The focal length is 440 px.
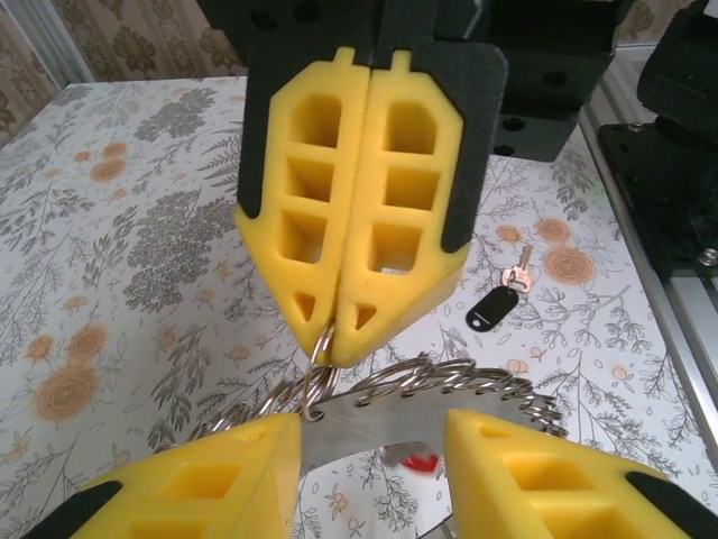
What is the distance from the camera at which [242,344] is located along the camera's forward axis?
0.336m

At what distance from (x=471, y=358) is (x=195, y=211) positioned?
0.304m

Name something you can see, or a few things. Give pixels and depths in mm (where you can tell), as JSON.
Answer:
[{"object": "table", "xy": [606, 371], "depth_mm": 297}, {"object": "red key", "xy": [421, 460]}, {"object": "plate", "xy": [370, 438], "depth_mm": 115}]

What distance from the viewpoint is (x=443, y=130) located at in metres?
0.085

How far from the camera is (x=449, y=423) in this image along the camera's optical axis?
8.6 centimetres

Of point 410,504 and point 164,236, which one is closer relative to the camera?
point 410,504

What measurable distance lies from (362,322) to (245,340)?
0.264 meters

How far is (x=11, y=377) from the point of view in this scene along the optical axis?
33.4cm

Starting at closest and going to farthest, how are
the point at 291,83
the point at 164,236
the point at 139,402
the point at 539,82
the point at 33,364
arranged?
the point at 291,83 → the point at 539,82 → the point at 139,402 → the point at 33,364 → the point at 164,236

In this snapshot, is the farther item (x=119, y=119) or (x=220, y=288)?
(x=119, y=119)

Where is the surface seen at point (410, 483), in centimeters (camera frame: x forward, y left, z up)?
(26.2, -2.9, -12.9)

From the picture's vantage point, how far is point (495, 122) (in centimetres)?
8.3

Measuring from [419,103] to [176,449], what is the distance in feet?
0.251

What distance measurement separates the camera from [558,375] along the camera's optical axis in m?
0.298

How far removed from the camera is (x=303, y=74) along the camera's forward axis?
8.9 centimetres

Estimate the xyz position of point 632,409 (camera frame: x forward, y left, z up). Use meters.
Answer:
(0.279, -0.174, -0.090)

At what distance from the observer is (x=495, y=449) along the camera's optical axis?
7.1 centimetres

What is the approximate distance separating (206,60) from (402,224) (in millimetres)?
707
